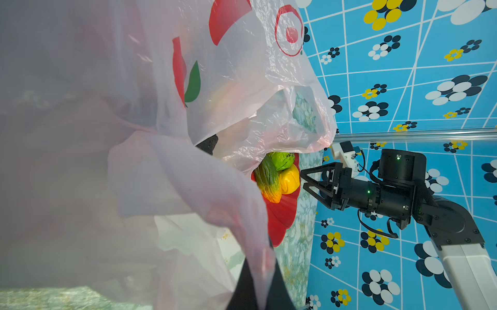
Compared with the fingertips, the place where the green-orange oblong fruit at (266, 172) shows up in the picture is higher.
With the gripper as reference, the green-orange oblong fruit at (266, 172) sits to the right.
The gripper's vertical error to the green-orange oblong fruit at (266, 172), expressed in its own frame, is 135 mm down.
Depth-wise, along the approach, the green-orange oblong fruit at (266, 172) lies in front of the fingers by 253 mm.
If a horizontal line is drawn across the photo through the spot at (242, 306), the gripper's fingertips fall above it.
